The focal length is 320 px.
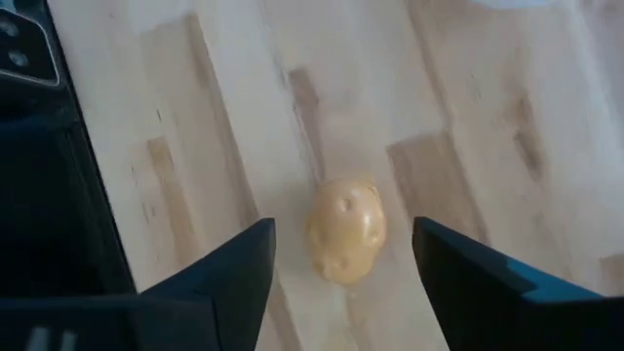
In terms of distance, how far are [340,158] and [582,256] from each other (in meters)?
0.153

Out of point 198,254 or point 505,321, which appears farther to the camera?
point 198,254

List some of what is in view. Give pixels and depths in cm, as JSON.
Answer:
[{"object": "tan potato", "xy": [346, 229], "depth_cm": 16.5}]

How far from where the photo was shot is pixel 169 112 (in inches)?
7.82

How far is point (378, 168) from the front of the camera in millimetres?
191

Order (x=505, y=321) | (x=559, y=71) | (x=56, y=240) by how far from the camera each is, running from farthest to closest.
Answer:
(x=56, y=240) > (x=559, y=71) > (x=505, y=321)

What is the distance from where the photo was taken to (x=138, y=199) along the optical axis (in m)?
0.201

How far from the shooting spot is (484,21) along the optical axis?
0.185 meters

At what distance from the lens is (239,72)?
195 millimetres

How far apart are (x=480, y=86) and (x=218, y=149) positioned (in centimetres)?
16.2

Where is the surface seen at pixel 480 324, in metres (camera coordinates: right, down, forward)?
(0.036, 0.033, 0.070)

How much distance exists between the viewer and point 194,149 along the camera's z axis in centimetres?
19.8

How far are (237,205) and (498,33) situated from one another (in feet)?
0.613

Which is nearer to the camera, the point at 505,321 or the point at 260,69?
the point at 505,321

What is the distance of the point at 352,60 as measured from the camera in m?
0.191

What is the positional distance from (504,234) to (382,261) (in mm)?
74

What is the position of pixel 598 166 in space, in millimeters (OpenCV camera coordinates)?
(164, -6, 182)

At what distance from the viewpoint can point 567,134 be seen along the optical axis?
18.3cm
